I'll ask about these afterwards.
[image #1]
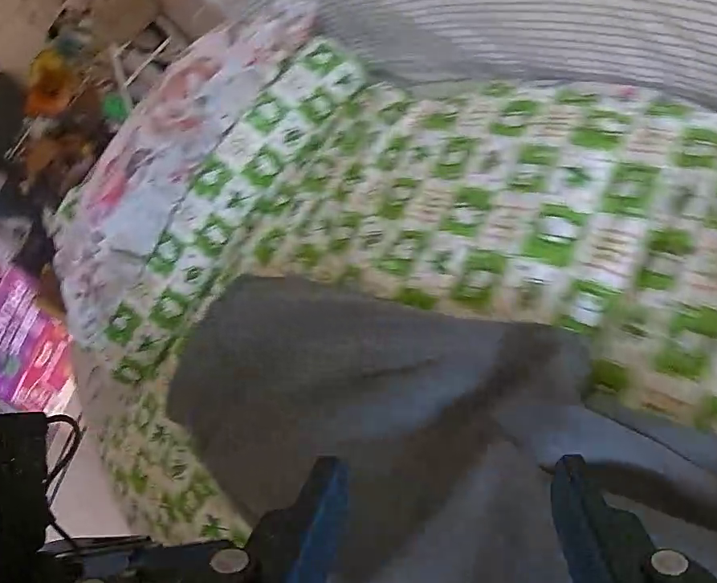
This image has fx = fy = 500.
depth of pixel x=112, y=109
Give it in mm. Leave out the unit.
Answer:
1560
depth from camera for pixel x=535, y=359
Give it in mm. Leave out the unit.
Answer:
234
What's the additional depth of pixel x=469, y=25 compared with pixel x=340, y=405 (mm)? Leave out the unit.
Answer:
151
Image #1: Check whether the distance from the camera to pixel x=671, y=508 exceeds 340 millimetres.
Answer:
No.
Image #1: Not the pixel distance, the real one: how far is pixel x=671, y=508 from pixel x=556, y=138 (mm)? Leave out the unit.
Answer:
282
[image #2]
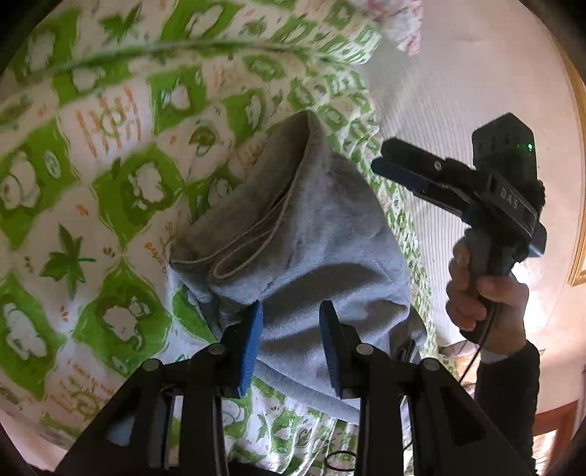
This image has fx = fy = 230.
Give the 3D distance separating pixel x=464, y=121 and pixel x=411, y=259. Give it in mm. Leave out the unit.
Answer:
340
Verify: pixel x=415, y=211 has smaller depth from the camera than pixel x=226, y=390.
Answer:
No.
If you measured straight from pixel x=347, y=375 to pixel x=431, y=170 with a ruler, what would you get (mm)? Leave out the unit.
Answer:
161
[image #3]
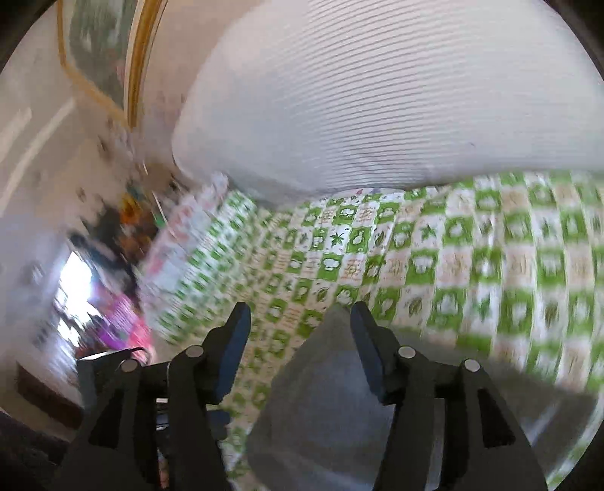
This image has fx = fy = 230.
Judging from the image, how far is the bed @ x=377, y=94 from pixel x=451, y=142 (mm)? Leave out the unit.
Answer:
125
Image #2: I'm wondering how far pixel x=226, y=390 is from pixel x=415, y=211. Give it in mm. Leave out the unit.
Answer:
573
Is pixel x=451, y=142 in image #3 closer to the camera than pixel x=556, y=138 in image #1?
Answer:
Yes.
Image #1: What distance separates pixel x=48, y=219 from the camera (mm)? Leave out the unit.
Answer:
1723
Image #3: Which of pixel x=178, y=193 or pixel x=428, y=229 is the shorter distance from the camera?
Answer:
pixel x=428, y=229
